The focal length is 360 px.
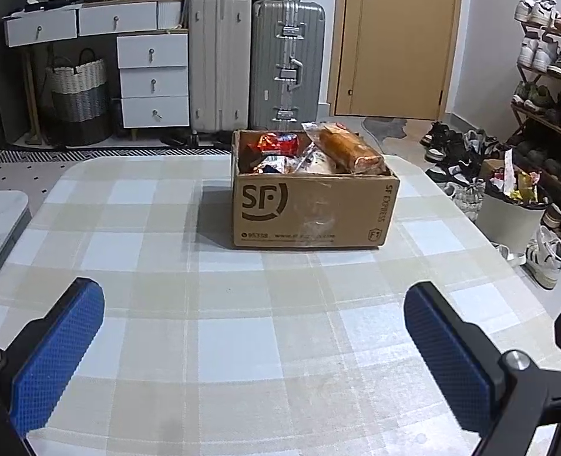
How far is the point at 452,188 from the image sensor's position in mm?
1778

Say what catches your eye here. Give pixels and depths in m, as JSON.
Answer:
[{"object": "brown cardboard SF box", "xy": [311, 208], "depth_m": 0.534}, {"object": "red bag", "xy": [276, 145], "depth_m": 0.621}, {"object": "checked table", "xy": [241, 338], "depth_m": 0.423}]

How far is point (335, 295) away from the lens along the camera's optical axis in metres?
0.488

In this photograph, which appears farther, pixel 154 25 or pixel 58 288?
pixel 154 25

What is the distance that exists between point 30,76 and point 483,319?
2584mm

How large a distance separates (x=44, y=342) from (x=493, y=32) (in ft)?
10.247

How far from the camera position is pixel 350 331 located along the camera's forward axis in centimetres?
43.6

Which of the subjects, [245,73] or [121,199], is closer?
[121,199]

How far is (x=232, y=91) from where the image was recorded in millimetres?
2013

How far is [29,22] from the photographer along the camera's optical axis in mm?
1520

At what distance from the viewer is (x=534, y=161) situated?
1754 millimetres

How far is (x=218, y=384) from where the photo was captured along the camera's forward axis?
366 millimetres

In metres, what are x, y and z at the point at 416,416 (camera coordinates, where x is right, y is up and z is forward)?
(0.148, -0.208, 0.336)

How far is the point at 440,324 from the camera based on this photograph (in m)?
0.102

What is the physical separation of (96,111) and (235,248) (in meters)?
1.961

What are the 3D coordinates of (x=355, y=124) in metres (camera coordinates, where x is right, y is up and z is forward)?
(0.606, 0.813, 2.746)

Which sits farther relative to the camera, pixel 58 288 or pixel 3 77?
pixel 3 77

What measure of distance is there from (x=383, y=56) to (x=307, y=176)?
2.592 metres
